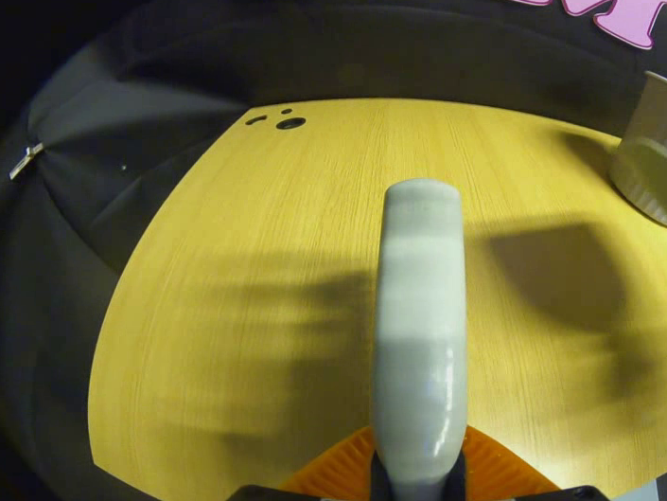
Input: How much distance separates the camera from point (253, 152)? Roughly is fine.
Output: 49 centimetres
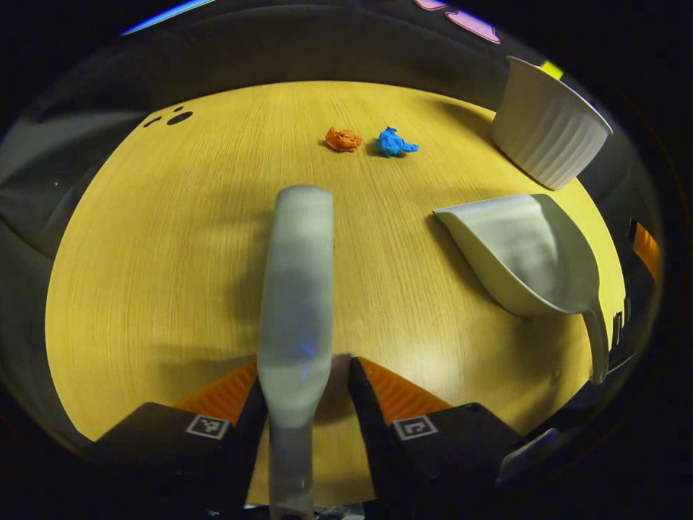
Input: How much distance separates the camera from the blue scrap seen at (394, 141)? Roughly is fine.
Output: 22 centimetres
